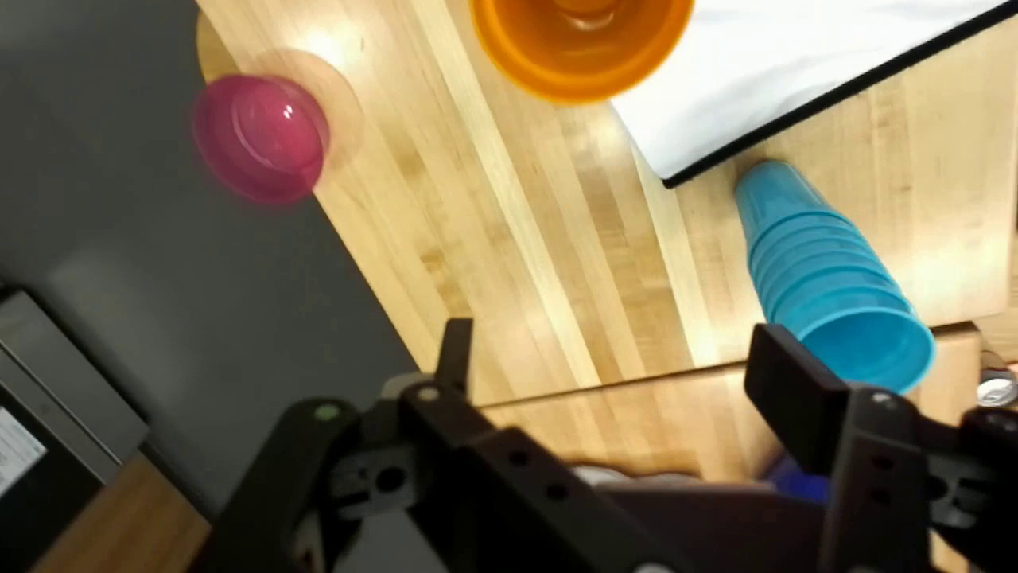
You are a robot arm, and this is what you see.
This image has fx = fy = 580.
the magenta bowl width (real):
11.4 cm
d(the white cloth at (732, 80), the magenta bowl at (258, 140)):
41.9 cm
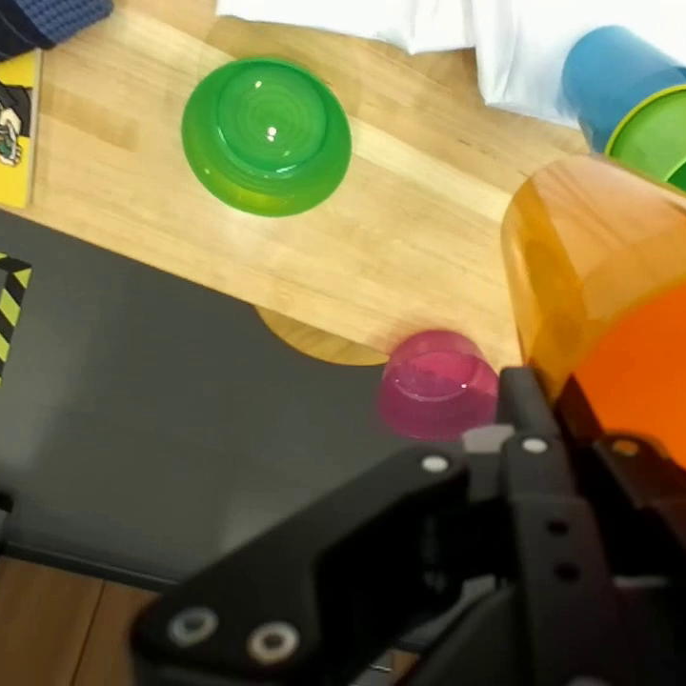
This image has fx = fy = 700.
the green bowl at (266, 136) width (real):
11.8 cm
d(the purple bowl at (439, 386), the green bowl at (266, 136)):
29.6 cm
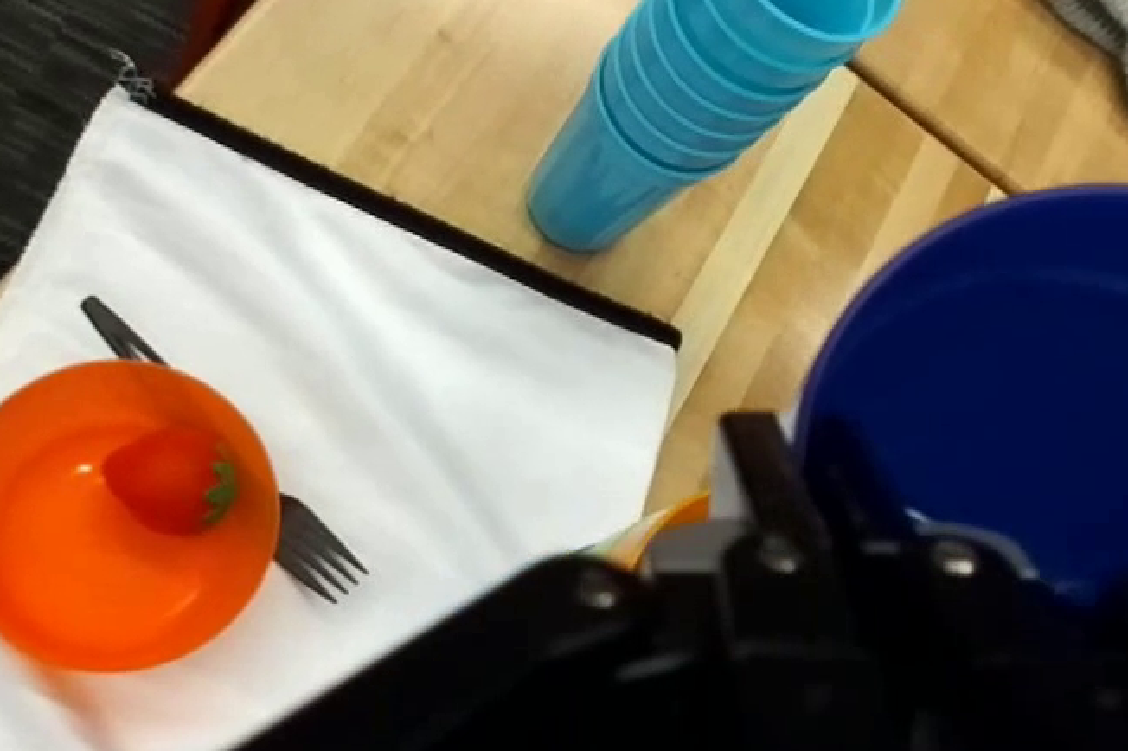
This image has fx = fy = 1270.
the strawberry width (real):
4.2 cm
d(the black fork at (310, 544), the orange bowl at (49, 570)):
10.4 cm
